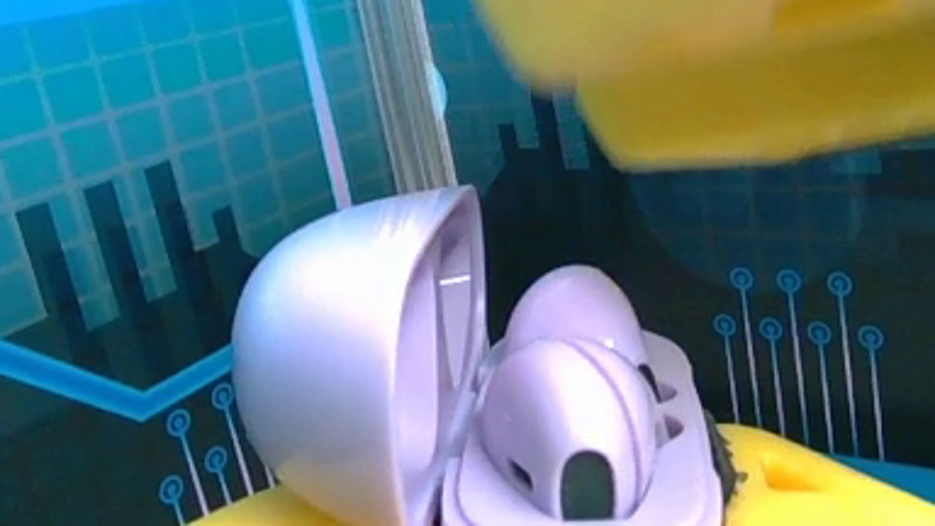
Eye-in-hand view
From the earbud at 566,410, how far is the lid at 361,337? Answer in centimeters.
1.4cm

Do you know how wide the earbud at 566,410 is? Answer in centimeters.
1.2cm

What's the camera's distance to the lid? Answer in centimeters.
6.2cm

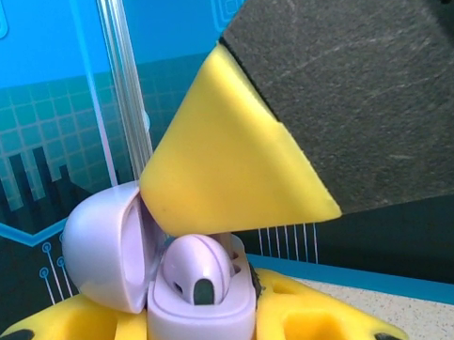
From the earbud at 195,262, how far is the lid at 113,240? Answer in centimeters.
1.4cm

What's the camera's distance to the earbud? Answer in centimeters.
6.2cm

